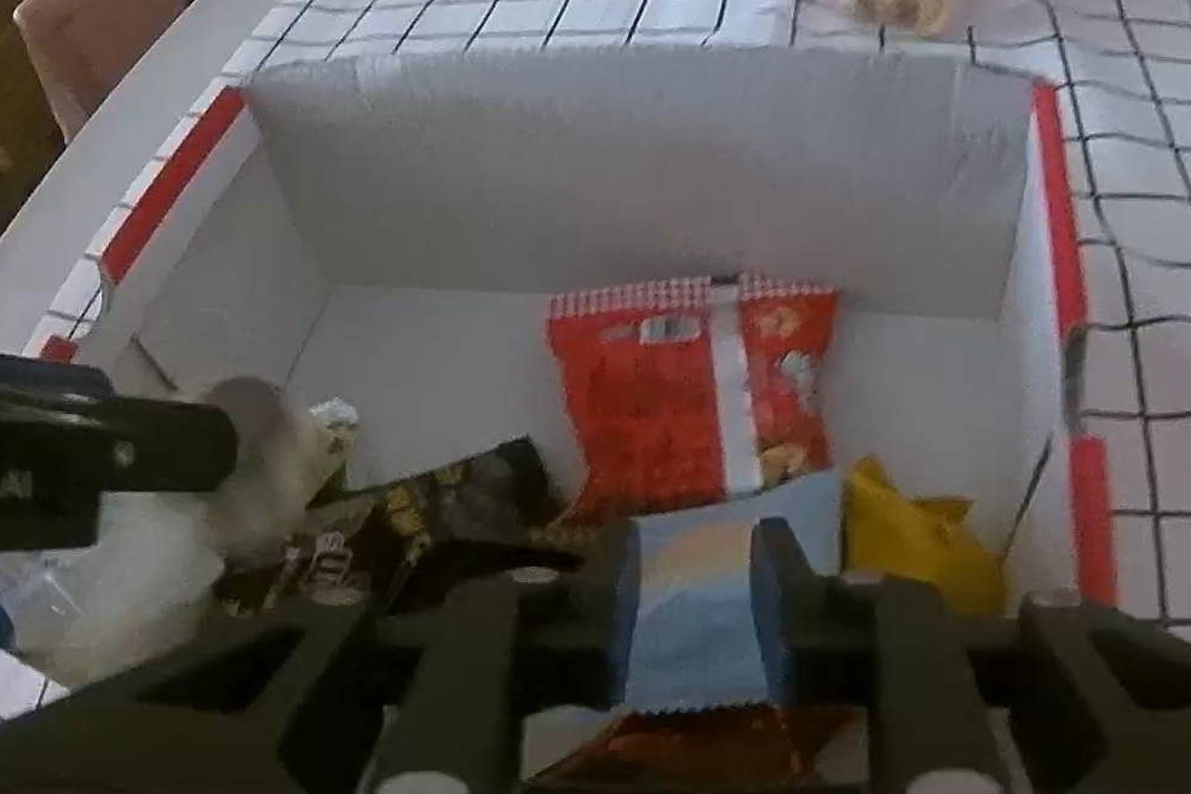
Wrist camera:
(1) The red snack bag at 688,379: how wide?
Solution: 7.7cm
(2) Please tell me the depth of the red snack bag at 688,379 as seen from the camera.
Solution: 27.6cm
